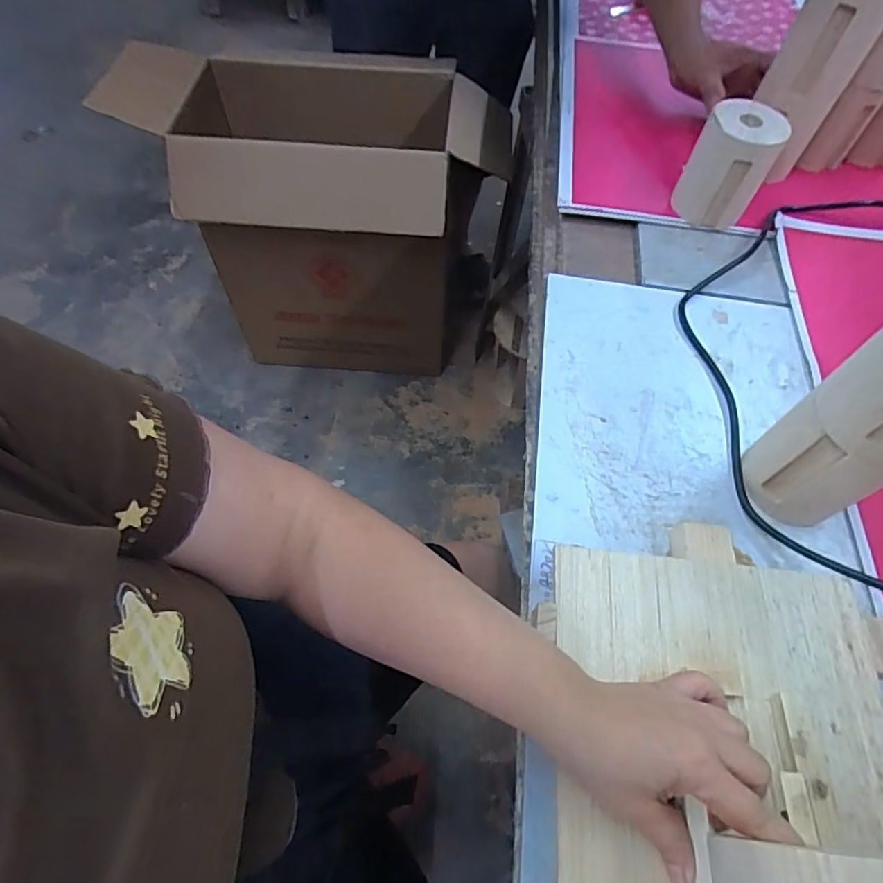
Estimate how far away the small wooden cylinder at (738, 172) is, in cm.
60.0
